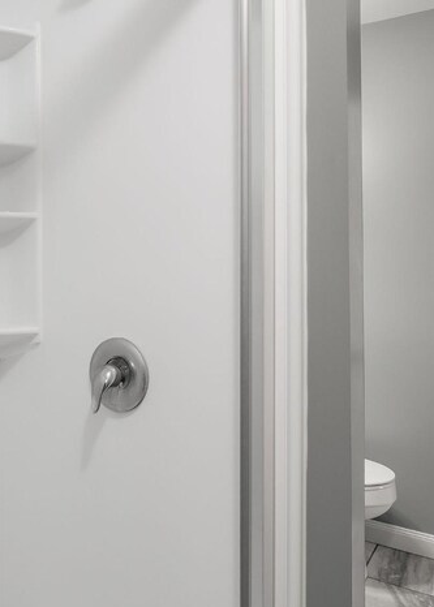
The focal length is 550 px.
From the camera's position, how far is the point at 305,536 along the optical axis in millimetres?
958

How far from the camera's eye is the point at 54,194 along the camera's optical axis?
1353mm

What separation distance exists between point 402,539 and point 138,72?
226cm

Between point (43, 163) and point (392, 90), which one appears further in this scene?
point (392, 90)

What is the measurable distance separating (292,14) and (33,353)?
3.17 feet

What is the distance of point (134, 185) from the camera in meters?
1.20

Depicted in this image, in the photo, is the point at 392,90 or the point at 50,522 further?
the point at 392,90

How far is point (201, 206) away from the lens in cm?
110

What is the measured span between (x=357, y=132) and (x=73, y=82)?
27.7 inches

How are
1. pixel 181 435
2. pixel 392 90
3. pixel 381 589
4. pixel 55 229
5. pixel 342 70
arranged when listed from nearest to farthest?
pixel 342 70
pixel 181 435
pixel 55 229
pixel 381 589
pixel 392 90

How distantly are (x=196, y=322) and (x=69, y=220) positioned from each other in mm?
441

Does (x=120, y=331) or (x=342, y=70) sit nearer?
(x=342, y=70)

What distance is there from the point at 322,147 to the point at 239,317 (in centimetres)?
32

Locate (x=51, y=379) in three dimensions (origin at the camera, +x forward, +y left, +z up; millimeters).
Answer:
(1362, 415, -193)

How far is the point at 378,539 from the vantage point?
254 cm

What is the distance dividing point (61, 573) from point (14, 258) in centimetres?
80

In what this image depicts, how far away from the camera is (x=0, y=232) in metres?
1.43

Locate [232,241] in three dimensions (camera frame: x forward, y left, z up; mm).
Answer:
(1061, -28, 115)

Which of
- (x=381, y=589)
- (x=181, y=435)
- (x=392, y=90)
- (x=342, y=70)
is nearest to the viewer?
(x=342, y=70)

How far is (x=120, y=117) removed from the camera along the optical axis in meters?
1.23

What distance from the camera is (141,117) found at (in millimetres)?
1193

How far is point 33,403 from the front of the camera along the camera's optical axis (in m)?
1.40

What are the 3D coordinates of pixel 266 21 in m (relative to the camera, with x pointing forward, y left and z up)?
(0.96, -0.08, 0.47)
